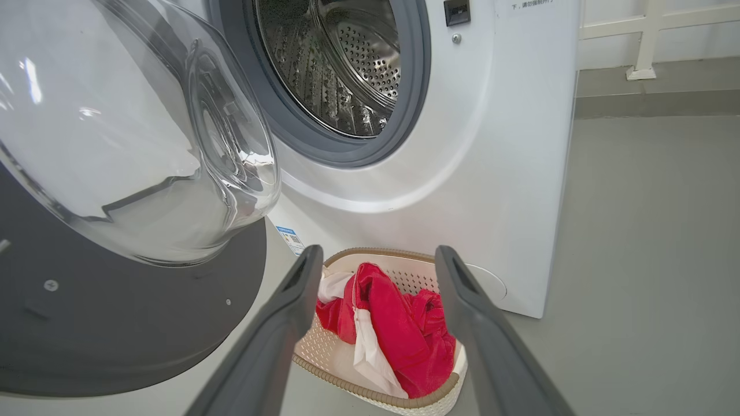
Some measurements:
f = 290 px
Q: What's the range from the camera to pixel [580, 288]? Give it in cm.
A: 51.8 centimeters.
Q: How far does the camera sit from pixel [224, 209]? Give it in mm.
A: 297 millimeters.
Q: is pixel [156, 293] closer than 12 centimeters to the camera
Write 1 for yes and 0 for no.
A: 0
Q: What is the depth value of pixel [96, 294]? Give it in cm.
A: 19.3 centimeters.
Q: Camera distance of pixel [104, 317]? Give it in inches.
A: 7.7 inches.
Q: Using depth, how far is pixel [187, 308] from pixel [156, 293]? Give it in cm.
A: 3.5 centimeters.
